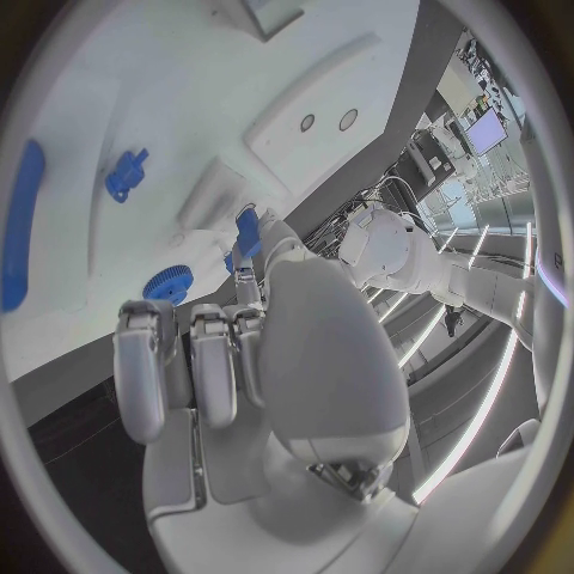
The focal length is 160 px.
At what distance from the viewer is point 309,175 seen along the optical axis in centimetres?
16.1

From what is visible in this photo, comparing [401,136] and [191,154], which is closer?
[191,154]

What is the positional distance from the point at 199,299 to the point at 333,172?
31.1cm

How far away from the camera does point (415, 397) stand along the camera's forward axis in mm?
2005

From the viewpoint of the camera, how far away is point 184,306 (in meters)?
0.289

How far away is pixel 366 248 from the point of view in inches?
8.13

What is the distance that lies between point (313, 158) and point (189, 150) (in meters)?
0.116

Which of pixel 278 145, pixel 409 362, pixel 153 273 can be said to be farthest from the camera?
pixel 409 362

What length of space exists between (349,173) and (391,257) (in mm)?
155

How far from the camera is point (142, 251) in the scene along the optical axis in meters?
0.099

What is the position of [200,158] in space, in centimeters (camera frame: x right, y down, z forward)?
(-4.9, -6.2, 7.8)

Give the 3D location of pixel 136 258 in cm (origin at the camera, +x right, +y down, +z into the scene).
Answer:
(-11.7, -1.8, 9.8)

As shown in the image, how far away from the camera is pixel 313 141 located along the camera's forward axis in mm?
116

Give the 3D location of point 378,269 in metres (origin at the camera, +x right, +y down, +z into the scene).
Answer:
(0.146, -0.020, 0.215)

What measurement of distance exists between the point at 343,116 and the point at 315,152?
3.9cm

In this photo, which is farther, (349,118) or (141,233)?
(349,118)

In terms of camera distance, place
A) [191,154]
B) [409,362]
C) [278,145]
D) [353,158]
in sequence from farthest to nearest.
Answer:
[409,362] → [353,158] → [278,145] → [191,154]

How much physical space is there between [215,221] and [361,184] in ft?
1.362

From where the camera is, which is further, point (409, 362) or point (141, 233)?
point (409, 362)

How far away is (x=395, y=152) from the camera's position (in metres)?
0.294

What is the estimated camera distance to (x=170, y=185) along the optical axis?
77mm

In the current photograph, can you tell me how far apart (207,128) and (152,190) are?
0.043m

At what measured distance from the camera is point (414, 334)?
3.146 m
